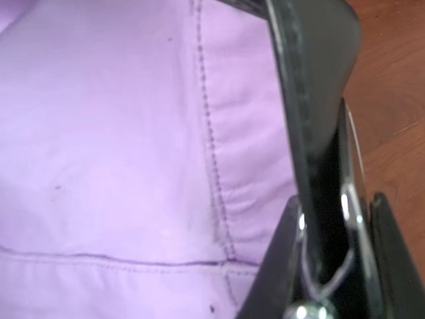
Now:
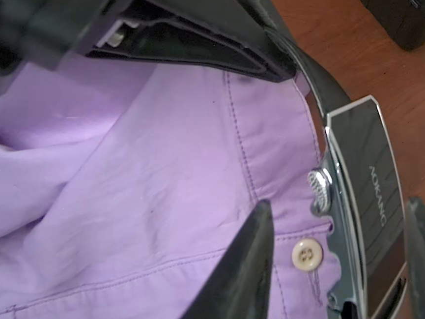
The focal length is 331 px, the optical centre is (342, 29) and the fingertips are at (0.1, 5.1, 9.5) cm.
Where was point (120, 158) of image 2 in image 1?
[11, 91]
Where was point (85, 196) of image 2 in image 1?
out of view
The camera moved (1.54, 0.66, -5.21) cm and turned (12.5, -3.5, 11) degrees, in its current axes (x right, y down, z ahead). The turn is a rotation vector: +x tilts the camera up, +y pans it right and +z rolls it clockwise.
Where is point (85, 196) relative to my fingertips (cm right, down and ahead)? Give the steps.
Same point in image 1: out of view, so can't triangulate
Depth by eye: about 15.7 cm
Right of the camera: about -12.2 cm
Down from the camera: about 7.4 cm
From the fingertips = (right, down, depth) - fingertips = (-12.2, 7.4, 15.7) - (0.1, 5.1, 9.5) = (-12.3, 2.3, 6.2) cm
Between the fingers? no
